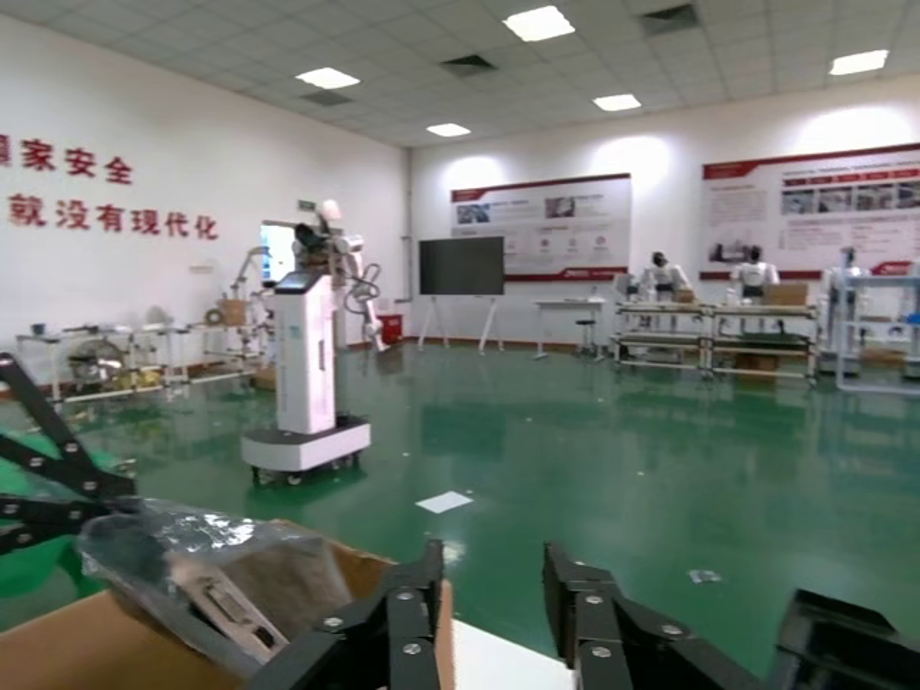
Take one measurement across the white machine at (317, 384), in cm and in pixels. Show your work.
True size ≈ 143.2 cm
Edge pixels: (297, 481), (349, 236)
Apparent size = sqrt((349 - 297)^2 + (481 - 236)^2) = 250 px
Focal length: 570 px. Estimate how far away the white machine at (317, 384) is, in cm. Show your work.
Distance from the camera = focal length * true size / apparent size = 570 * 143.2 / 250 = 326.5 cm
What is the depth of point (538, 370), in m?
6.422
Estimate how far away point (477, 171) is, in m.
7.761
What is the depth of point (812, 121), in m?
6.014
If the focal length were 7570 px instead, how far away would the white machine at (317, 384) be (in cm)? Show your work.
Distance from the camera = focal length * true size / apparent size = 7570 * 143.2 / 250 = 4336.1 cm
